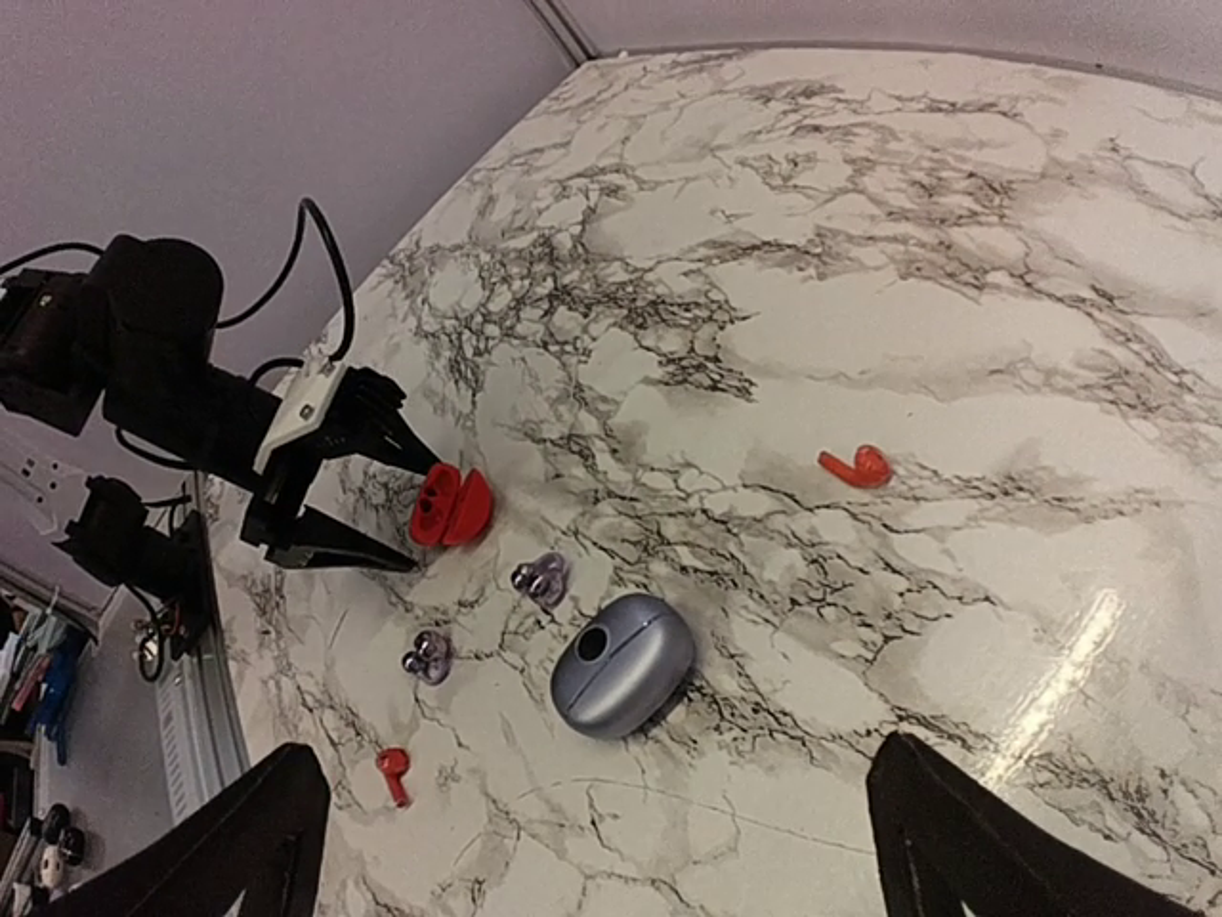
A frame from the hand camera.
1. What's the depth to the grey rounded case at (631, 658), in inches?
9.5 in.
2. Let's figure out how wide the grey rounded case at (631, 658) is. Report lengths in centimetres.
6.1 cm.
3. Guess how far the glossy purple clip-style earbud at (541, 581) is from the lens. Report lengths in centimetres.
31.5 cm.
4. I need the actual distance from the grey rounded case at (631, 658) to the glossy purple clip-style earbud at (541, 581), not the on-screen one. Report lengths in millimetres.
84 mm.
